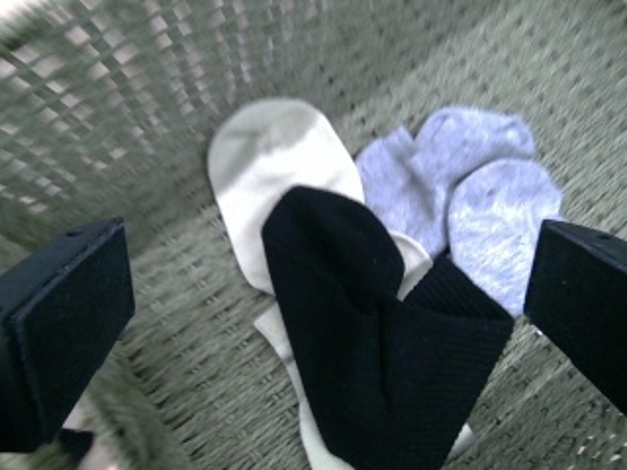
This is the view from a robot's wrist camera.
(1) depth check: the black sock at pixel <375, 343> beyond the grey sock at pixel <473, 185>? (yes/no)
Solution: No
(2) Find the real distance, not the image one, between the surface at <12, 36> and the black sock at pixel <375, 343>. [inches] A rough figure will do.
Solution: 7
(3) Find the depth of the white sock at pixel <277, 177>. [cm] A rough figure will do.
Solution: 23
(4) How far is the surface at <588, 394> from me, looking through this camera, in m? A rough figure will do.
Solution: 0.23
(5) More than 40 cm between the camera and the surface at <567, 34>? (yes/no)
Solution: No
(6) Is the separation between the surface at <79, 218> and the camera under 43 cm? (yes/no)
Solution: Yes
